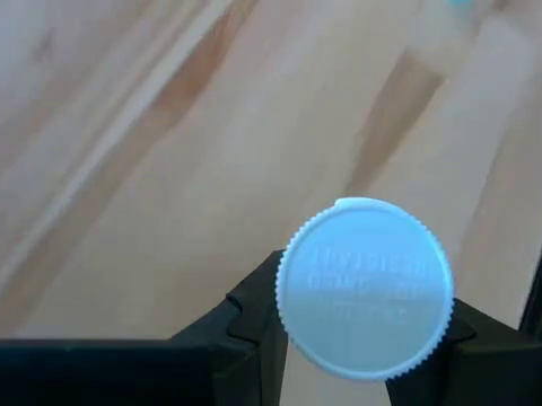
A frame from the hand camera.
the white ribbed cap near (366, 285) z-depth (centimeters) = 5.9
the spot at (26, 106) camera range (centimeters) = 17.7
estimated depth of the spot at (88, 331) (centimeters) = 16.3
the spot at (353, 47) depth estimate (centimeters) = 22.1
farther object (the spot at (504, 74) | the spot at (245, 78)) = spot at (504, 74)
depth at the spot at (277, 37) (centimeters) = 21.1
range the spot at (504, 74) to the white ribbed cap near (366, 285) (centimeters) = 25.9
